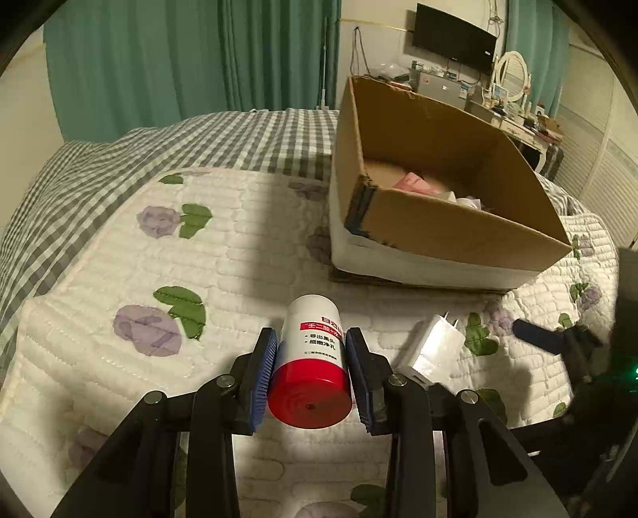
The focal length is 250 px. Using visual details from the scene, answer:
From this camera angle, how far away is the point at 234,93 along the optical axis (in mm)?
1583

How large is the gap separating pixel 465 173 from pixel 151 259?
39.4cm

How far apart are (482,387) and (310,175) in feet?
0.915

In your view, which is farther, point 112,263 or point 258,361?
point 112,263

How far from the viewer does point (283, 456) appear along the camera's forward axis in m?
0.120

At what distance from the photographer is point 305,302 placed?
14.1 centimetres

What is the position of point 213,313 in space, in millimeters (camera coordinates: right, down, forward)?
(-72, 30, 172)

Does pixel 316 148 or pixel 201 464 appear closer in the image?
pixel 201 464

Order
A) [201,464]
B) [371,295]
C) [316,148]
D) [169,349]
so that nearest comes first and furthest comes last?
1. [201,464]
2. [169,349]
3. [371,295]
4. [316,148]

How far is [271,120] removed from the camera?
1.221 ft

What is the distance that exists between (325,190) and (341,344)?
7.37 inches

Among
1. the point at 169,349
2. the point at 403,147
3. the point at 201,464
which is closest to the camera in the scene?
the point at 201,464

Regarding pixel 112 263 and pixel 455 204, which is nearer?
pixel 455 204

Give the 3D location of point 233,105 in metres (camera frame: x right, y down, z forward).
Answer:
(-0.654, -1.425, 1.663)

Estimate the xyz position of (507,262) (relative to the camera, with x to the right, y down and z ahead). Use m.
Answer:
(0.156, -0.009, 0.148)

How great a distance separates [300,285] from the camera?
0.197 meters

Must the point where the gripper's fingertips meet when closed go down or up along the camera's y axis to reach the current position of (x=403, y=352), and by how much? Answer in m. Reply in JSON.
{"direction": "down", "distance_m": 0.028}

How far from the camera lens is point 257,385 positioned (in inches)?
3.03

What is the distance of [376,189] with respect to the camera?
4.31 inches

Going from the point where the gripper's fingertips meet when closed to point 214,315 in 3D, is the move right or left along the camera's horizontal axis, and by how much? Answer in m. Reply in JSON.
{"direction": "left", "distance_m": 0.071}

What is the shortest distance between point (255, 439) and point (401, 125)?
0.331 m

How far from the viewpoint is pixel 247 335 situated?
0.558 ft

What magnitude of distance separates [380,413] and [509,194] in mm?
300

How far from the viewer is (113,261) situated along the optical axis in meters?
0.162

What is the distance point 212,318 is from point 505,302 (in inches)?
11.14

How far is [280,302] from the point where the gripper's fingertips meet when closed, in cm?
6.3

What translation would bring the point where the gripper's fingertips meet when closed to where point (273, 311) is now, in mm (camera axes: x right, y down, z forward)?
(-27, -5, 53)
